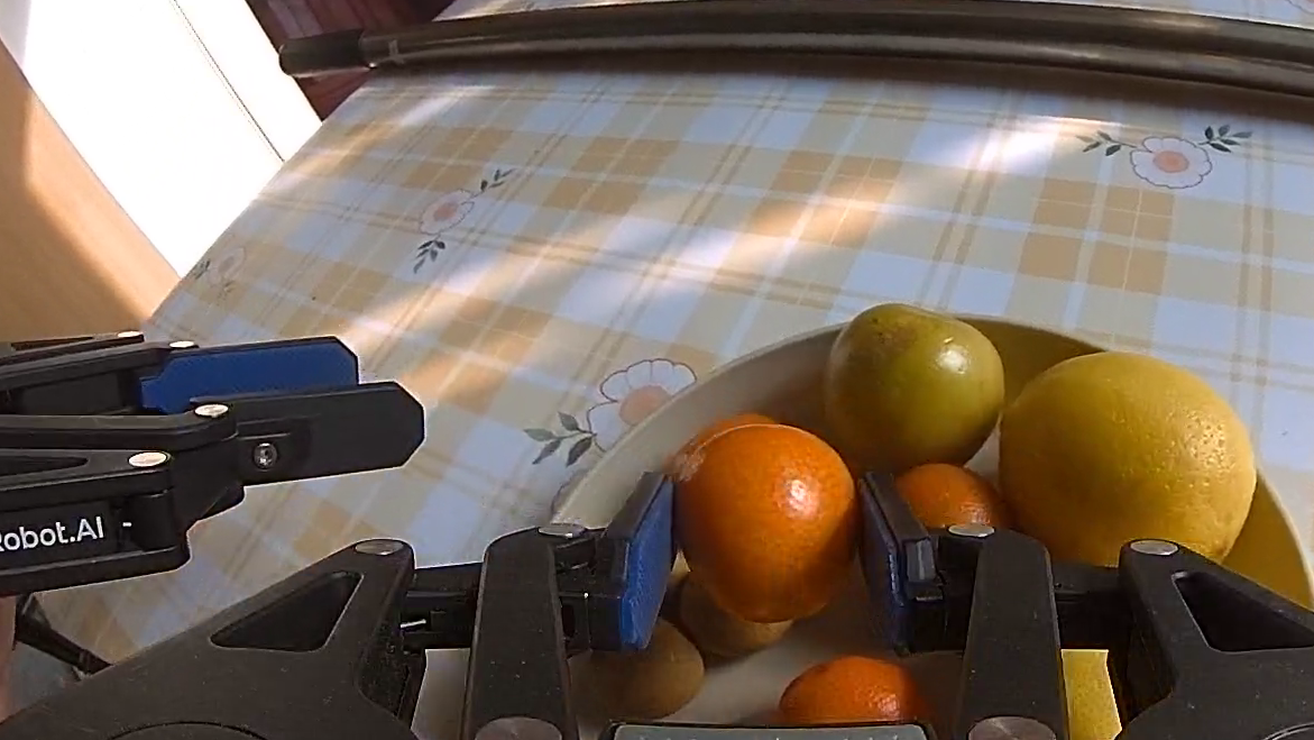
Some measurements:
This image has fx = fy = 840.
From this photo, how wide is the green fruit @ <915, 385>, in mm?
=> 45 millimetres
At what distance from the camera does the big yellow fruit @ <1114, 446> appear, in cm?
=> 16.3 centimetres
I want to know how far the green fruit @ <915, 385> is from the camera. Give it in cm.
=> 19.6 centimetres
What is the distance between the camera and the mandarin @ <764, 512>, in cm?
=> 12.9 centimetres
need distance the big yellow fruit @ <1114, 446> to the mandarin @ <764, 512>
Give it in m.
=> 0.081 metres
